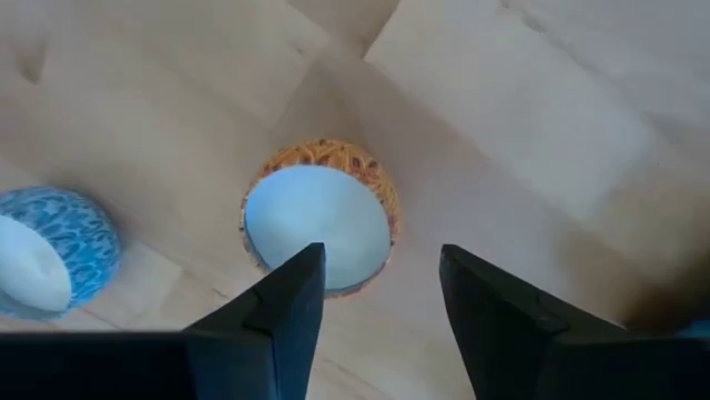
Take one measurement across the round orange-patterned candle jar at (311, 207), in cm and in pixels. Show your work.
Actual span ≈ 5.5 cm
Edge pixels: (252, 184), (394, 241)
Span in pixels = √((394 − 252)² + (241 − 184)²) = 153 px
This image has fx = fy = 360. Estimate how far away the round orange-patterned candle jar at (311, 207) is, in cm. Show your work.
Distance from the camera = focal length × actual span / span in pixels = 360 × 5.5 / 153 = 12.9 cm
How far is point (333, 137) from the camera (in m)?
0.154
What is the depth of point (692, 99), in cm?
13.1
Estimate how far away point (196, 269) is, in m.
0.191
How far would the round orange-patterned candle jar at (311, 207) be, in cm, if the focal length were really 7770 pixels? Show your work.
Distance from the camera = focal length × actual span / span in pixels = 7770 × 5.5 / 153 = 279.3 cm
